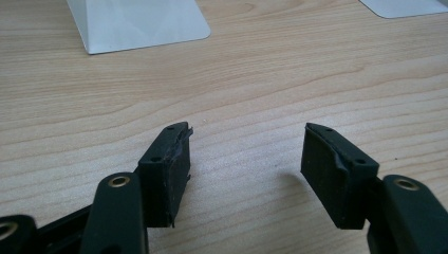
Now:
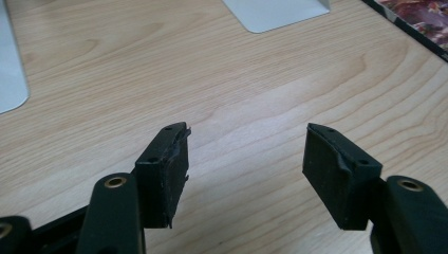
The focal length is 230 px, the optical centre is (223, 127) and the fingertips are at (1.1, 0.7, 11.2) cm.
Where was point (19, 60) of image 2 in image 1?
[199, 9]
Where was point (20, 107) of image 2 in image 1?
[206, 38]
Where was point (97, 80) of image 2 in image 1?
[261, 31]
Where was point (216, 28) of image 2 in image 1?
[349, 10]
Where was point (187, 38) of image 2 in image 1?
[326, 14]
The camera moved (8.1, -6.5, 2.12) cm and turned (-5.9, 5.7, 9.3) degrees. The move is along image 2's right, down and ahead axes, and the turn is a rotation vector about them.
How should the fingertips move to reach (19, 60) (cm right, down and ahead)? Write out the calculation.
Same point in image 1: (199, 9)
Lens distortion: small
Without the rotation = (199, 9) rotated by (5.9, -5.7, -9.3) degrees = (151, -17)
Shift in x = 151 − 19 = 132 px
Pixels from centre = 151 − 223 = -72 px
Depth = (focal length × move right − pixels from centre × move ahead) / shift = (230 × 8.1 − (-72) × 2.12) / 132 = (1863 − (-152.64)) / 132 = 2015.64 / 132 = 15.3 cm
Right of the camera = (x − centre x) × depth / focal length = (19 − 223) × 15.3 / 230 = -13.6 cm
Down from the camera = (y − centre y) × depth / focal length = (60 − 127) × 15.3 / 230 = -4.5 cm
From the fingertips = (right, down, depth) − fingertips = (-13.6, -4.5, 15.3) − (1.1, 0.7, 11.2) = (-14.7, -5.2, 4.1) cm
Between the fingers? no
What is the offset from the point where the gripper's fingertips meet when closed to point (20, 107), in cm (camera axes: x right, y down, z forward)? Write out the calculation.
Same point in image 1: (206, 38)
Lens distortion: small
Without the rotation = (206, 38) rotated by (5.9, -5.7, -9.3) degrees = (164, 14)
Shift in x = 164 − 20 = 144 px
Pixels from centre = 164 − 223 = -59 px
Depth = (focal length × move right − pixels from centre × move ahead) / shift = (230 × 8.1 − (-59) × 2.12) / 144 = (1863 − (-125.08)) / 144 = 1988.08 / 144 = 13.8 cm
Right of the camera = (x − centre x) × depth / focal length = (20 − 223) × 13.8 / 230 = -12.2 cm
Down from the camera = (y − centre y) × depth / focal length = (107 − 127) × 13.8 / 230 = -1.2 cm
From the fingertips = (right, down, depth) − fingertips = (-12.2, -1.2, 13.8) − (1.1, 0.7, 11.2) = (-13.3, -1.9, 2.6) cm
Between the fingers? no
